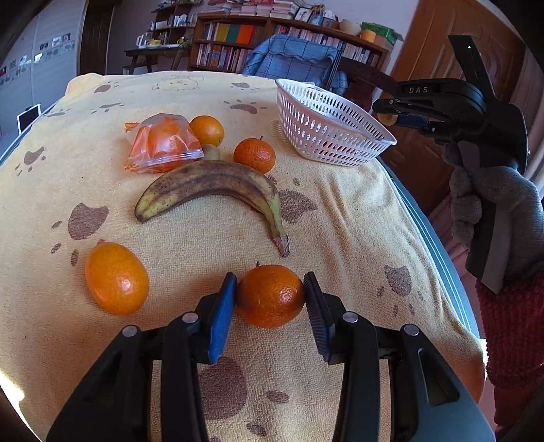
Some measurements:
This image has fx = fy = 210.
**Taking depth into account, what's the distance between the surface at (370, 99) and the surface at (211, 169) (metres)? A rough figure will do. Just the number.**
1.09

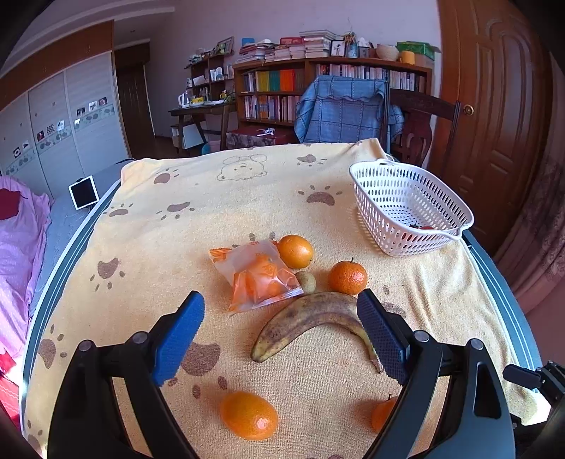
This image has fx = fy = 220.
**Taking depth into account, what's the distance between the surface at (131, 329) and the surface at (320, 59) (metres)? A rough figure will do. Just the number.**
1.57

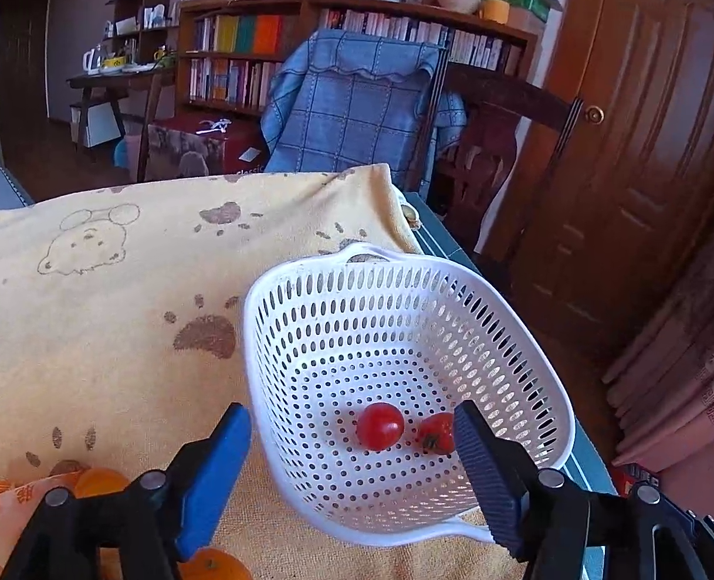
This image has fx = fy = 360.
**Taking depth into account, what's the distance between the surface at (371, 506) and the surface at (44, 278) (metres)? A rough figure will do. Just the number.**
0.33

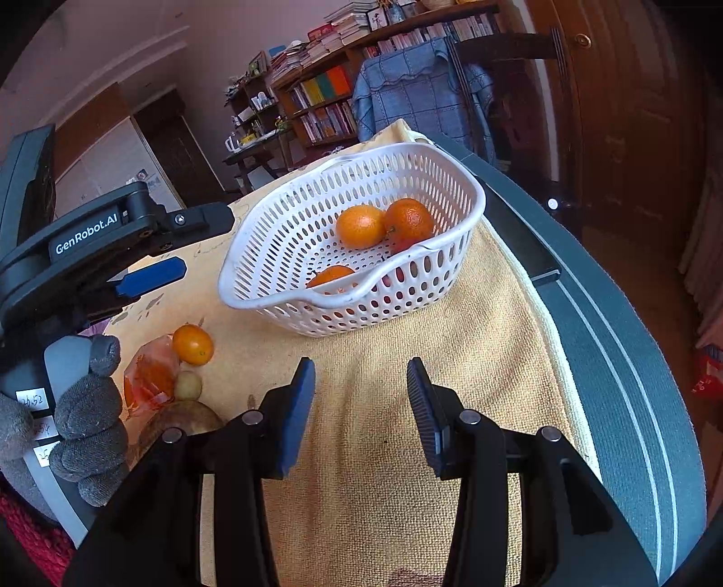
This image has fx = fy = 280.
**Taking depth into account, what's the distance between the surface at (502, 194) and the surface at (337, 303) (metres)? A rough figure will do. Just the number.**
0.24

